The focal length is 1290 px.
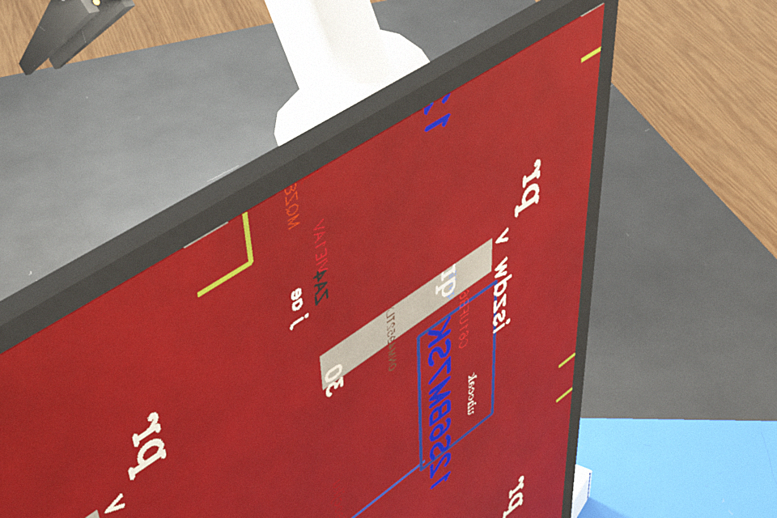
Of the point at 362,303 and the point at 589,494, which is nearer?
the point at 362,303

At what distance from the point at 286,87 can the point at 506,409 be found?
2.568ft

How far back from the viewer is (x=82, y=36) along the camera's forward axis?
1.069 meters

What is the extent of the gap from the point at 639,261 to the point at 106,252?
0.760m

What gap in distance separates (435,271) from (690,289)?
2.004 feet

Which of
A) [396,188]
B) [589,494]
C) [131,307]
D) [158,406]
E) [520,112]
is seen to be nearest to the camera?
[131,307]

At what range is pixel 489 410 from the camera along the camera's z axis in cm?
52.0

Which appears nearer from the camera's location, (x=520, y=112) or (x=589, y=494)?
(x=520, y=112)

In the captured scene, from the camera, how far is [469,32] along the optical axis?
1.333 metres

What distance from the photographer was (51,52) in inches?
41.27

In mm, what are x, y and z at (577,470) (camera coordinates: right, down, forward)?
(123, 138, 840)

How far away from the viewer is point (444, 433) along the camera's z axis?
50.1 centimetres

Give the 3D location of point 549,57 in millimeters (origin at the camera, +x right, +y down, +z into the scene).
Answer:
(54, -68, 437)

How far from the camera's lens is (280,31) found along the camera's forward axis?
90.9 centimetres

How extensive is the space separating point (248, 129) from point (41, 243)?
22.9 centimetres

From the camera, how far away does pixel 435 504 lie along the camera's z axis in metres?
0.523

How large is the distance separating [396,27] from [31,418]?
1.053 metres

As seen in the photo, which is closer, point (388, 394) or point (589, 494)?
point (388, 394)

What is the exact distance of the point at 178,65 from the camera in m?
1.301

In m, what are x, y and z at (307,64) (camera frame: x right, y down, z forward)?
(-0.057, -0.137, 0.908)

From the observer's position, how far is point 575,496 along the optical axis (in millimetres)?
823

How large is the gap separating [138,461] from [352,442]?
100 mm

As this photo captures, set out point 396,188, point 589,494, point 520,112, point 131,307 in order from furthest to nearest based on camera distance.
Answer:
point 589,494 > point 520,112 > point 396,188 > point 131,307
